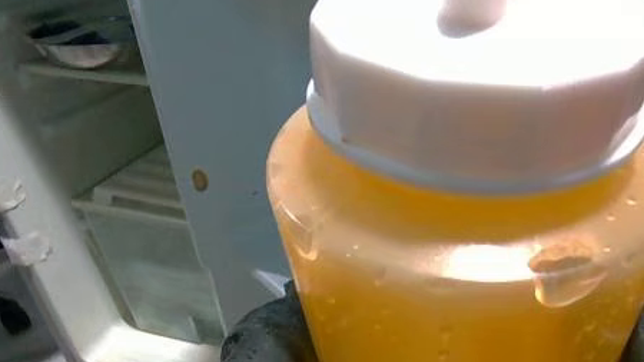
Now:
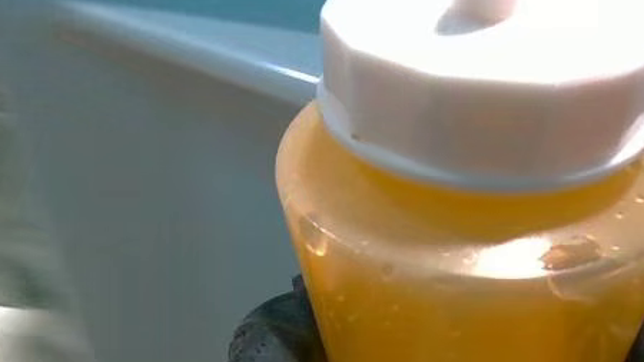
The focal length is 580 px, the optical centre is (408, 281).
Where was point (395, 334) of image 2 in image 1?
moved
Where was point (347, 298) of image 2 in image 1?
moved
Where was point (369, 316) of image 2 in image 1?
moved
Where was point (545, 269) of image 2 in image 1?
moved
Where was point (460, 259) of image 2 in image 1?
moved
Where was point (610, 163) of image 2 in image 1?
on the gripper
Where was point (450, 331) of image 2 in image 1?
moved
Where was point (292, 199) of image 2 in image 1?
on the gripper
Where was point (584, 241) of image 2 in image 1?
moved
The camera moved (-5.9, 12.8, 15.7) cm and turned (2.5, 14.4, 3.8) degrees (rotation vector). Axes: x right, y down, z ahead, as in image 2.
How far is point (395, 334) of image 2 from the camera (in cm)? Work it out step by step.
Match in image 1: it moved, so can't triangulate
Estimated depth ≈ 6.2 cm
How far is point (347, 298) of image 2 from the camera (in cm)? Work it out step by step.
Match in image 1: it moved, so can't triangulate
Estimated depth ≈ 6.3 cm
